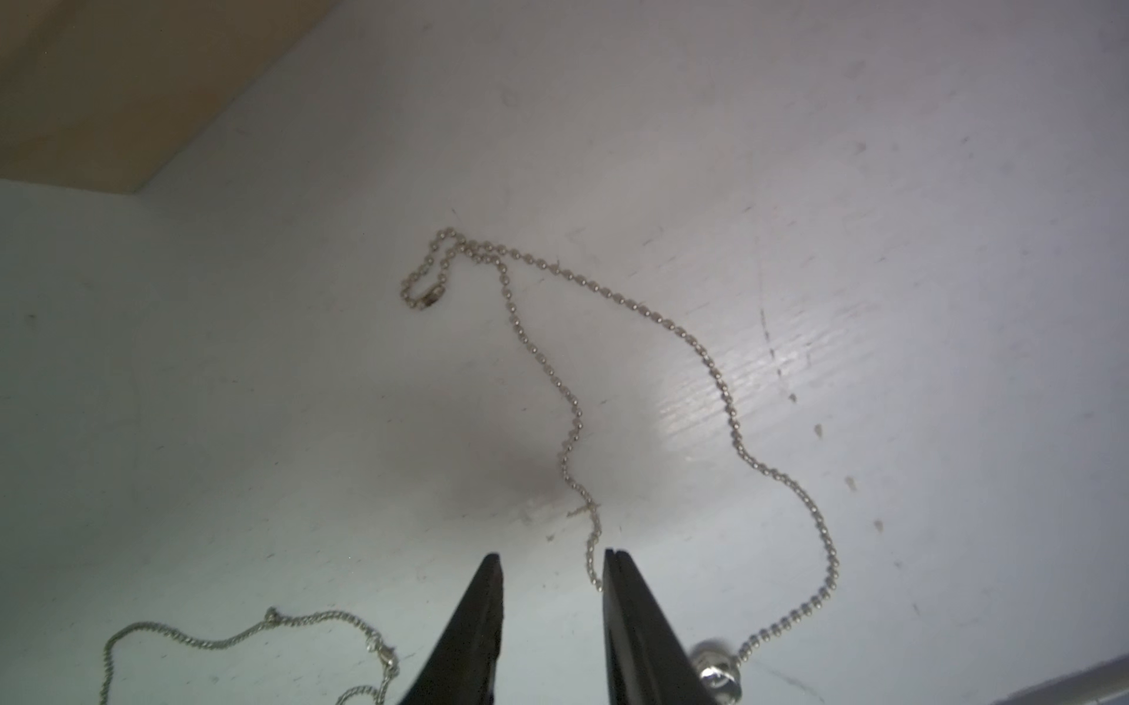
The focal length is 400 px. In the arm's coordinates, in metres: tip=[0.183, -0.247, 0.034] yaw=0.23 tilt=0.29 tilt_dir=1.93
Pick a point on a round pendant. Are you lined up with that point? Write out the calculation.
Round pendant: at (711, 659)
Spot straight below the gripper: (561, 509)
Offset right in the image ≈ 0.048 m
Offset up in the image ≈ -0.048 m
Image right, in the arm's axes = (cos(yaw), sin(yaw)) = (cos(0.23), sin(0.23)) = (0.974, 0.228)
Image up, in the arm's axes = (-sin(yaw), cos(yaw)) = (-0.228, 0.974)
Move = offset right × image right + offset up × image up = 0.048 × (0.974, 0.228) + (-0.048) × (-0.228, 0.974) = (0.058, -0.036) m
Goal = tip + move = (0.183, -0.247) + (0.058, -0.036) = (0.241, -0.283) m
Distance to move = √(0.058² + (-0.036)²) = 0.068 m
Lined up (within 0.02 m)? 0.068 ≥ 0.02, so no
